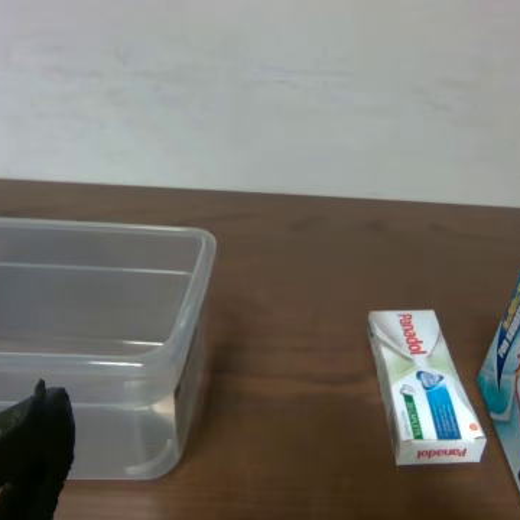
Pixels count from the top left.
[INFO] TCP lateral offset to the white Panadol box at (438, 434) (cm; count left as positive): -8
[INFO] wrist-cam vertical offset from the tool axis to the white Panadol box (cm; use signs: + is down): 13
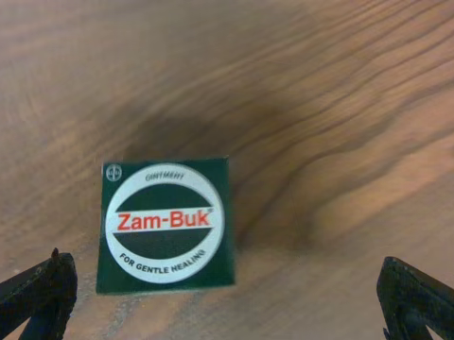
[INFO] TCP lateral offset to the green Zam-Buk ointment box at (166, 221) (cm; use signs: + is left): 3
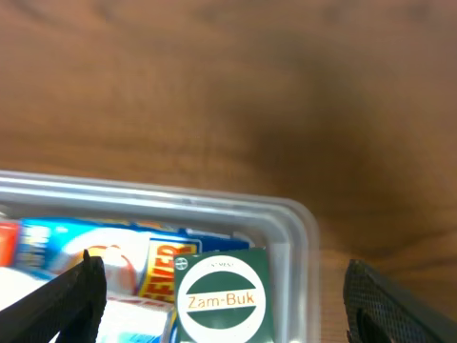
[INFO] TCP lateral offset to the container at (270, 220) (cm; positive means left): -3
